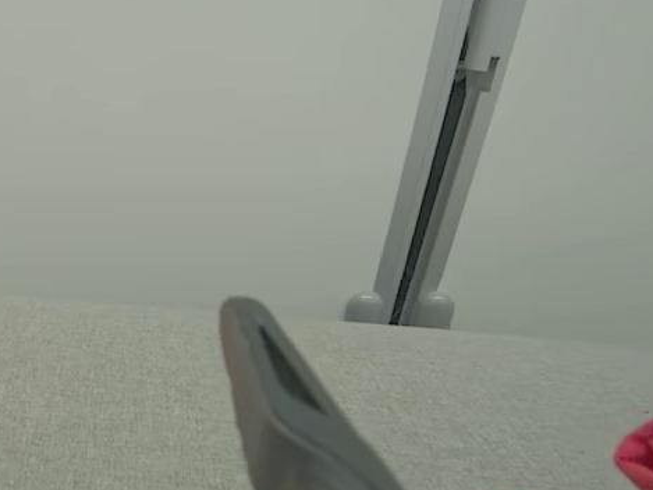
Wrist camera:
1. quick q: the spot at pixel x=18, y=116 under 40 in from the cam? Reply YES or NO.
YES
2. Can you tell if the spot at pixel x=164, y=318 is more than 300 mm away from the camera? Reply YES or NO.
YES
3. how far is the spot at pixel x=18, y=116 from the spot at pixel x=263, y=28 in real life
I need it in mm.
approx. 261 mm
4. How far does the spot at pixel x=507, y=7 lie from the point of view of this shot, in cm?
approx. 74.2 cm
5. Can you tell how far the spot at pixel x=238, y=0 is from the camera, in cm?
approx. 66.7 cm
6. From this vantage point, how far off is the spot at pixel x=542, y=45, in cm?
approx. 76.1 cm
